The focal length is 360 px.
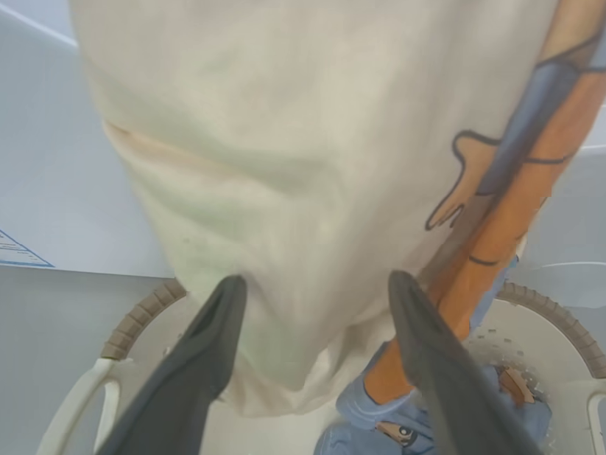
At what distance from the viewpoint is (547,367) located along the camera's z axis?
21.1cm

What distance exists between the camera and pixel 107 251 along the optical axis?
24.8cm

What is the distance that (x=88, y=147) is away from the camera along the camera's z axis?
15.5cm

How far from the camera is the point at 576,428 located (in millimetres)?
192

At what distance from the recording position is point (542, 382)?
0.709 ft

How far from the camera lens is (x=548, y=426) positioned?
211 millimetres

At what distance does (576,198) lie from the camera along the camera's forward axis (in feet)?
0.544

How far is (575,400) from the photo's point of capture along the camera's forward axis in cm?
19.4

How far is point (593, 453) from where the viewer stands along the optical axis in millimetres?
179
